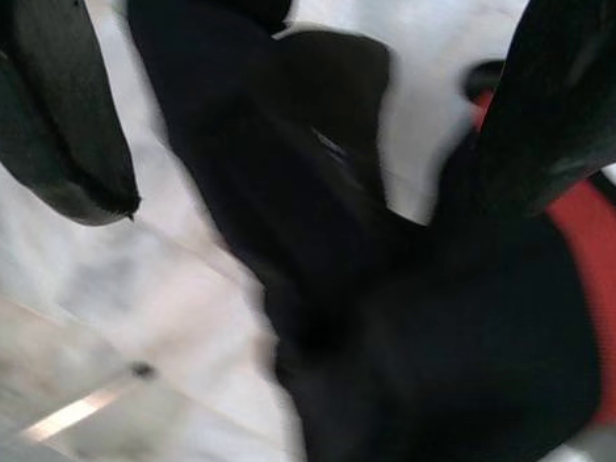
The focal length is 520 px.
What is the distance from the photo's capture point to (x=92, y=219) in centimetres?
9.0

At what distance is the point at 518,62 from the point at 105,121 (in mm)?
66

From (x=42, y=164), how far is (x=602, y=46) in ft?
0.24

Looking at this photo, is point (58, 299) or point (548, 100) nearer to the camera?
point (548, 100)

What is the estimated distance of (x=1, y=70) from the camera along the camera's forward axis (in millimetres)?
57

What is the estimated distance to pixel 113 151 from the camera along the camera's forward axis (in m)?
0.09

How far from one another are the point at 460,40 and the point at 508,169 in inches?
30.05

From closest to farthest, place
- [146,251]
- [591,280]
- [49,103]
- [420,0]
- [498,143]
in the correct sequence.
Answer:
1. [49,103]
2. [498,143]
3. [591,280]
4. [420,0]
5. [146,251]

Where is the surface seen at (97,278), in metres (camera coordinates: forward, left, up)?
(0.951, 0.393, -0.090)

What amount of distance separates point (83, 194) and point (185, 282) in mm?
882

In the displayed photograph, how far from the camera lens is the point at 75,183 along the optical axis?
74 mm

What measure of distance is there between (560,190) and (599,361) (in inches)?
3.66

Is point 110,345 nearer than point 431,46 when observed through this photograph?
No

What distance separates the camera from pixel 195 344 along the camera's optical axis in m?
0.96

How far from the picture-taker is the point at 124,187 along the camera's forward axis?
0.308 ft

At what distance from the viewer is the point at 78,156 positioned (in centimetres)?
7.2

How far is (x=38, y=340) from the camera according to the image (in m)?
1.00

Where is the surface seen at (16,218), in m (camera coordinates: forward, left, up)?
(0.940, 0.545, 0.024)

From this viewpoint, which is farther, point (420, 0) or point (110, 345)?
point (110, 345)

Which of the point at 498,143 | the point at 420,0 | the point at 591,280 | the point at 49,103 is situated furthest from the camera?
the point at 420,0

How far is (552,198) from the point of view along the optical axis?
0.293ft

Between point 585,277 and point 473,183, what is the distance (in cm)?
8.8

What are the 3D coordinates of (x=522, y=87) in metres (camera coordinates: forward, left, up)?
(0.083, -0.032, 0.022)
